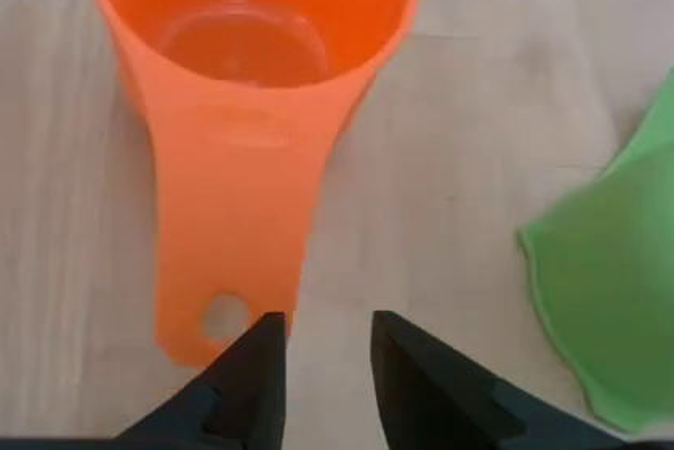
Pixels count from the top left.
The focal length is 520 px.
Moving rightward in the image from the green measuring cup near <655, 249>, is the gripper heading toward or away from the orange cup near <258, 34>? away from
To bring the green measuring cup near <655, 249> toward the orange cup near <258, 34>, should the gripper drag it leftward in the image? yes
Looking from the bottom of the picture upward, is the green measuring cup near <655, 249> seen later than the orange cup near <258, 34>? no
